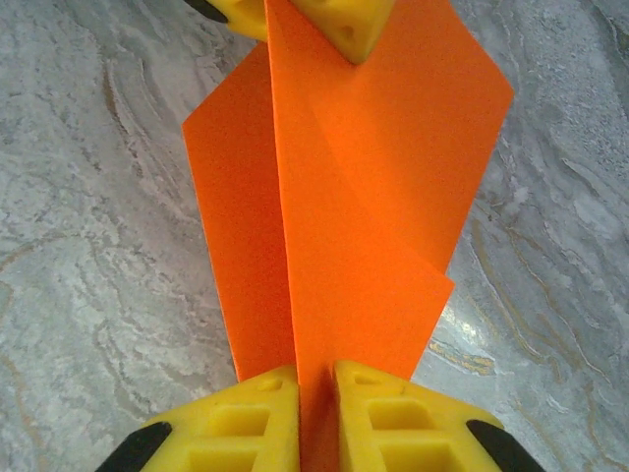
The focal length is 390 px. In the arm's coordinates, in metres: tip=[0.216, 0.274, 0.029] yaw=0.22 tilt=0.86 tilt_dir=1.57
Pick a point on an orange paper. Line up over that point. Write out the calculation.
Orange paper: at (346, 251)
Where the gripper would land: (320, 381)
Gap right in the picture ≈ 0.007 m
Gap up in the picture ≈ 0.033 m
Picture right, in the arm's axes = (cos(yaw), sin(yaw)) = (cos(0.22), sin(0.22)) = (0.976, 0.218)
Picture up, in the arm's axes = (-sin(yaw), cos(yaw)) = (-0.218, 0.976)
Move = gap right × picture right + gap up × picture up = 0.007 × (0.976, 0.218) + 0.033 × (-0.218, 0.976) = (0.000, 0.034) m
New position = tip + move = (0.216, 0.274) + (0.000, 0.034) = (0.216, 0.308) m
Distance to move = √(0.000² + 0.034²) = 0.034 m
Lined up already (within 0.02 m)? 0.034 ≥ 0.02, so no
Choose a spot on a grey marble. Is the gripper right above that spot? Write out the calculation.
Grey marble: at (112, 333)
Where the gripper would land: (320, 381)
Gap right in the picture ≈ -0.052 m
Gap up in the picture ≈ 0.012 m
Picture right, in the arm's axes = (cos(yaw), sin(yaw)) = (cos(0.22), sin(0.22)) = (0.976, 0.218)
Picture up, in the arm's axes = (-sin(yaw), cos(yaw)) = (-0.218, 0.976)
Move = gap right × picture right + gap up × picture up = -0.052 × (0.976, 0.218) + 0.012 × (-0.218, 0.976) = (-0.053, 0.000) m
New position = tip + move = (0.216, 0.274) + (-0.053, 0.000) = (0.163, 0.274) m
Distance to move = √((-0.053)² + 0.000²) = 0.053 m
Lined up (within 0.02 m)? 0.053 ≥ 0.02, so no
